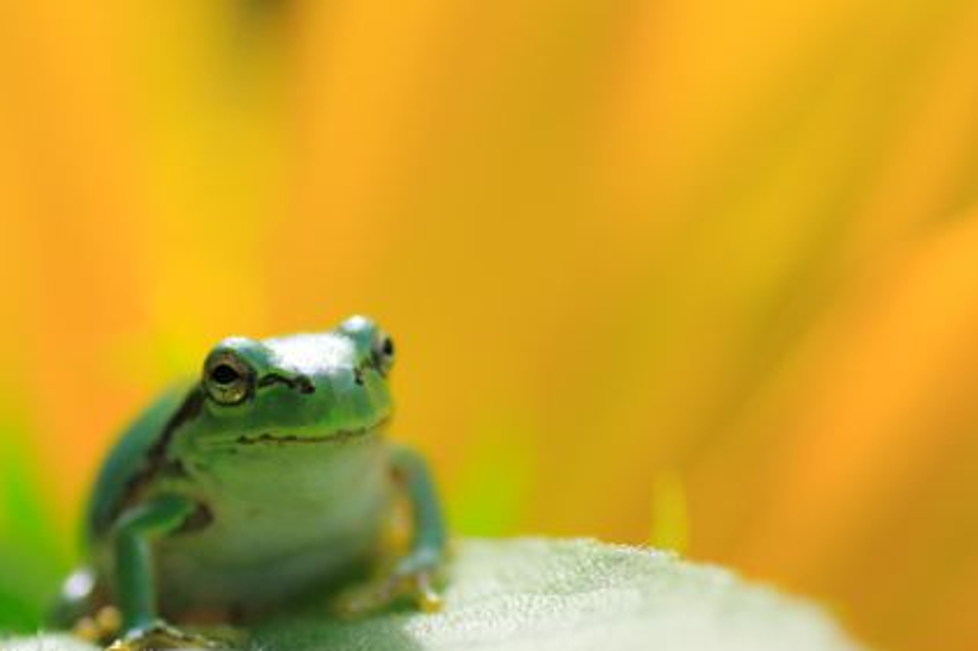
the frog at pixel column 258, row 496 depth from viewpoint:
181 millimetres
the point at column 731, row 265 distance from viewpoint:
178 millimetres
3D distance between the point at column 731, row 265 and the frog at pixel column 258, row 496:
34 millimetres
the point at column 580, row 140 vs the point at column 976, row 332 farther:
the point at column 580, row 140
